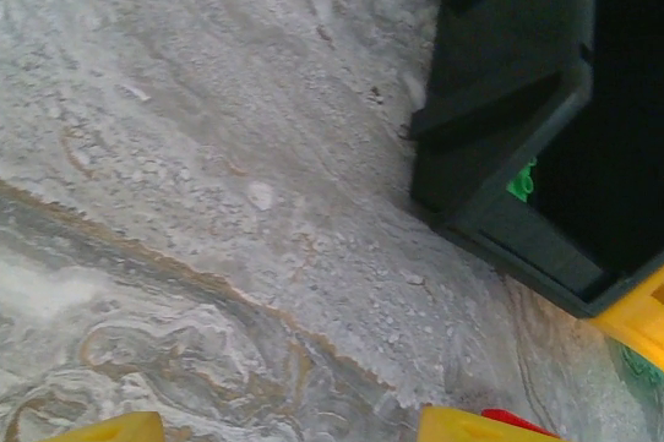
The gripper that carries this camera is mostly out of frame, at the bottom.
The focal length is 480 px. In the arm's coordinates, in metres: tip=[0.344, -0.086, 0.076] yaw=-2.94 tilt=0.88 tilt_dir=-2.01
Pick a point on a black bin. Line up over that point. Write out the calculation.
Black bin: pixel (496, 121)
Where the gripper would land: (165, 410)
Offset right in the image ≈ 0.106 m
Offset up in the image ≈ 0.103 m
Image right, in the arm's axes = (cos(yaw), sin(yaw)) = (cos(-2.94), sin(-2.94)) = (-0.980, -0.200)
Image up, in the arm's axes = (-sin(yaw), cos(yaw)) = (0.200, -0.980)
Move = offset right × image right + offset up × image up = 0.106 × (-0.980, -0.200) + 0.103 × (0.200, -0.980) = (-0.083, -0.122) m
Goal = tip + move = (0.344, -0.086) + (-0.083, -0.122) = (0.261, -0.208) m
Length of the move = √((-0.083)² + (-0.122)²) = 0.148 m
Lined up to begin with (within 0.02 m)? 0.148 ≥ 0.02, so no
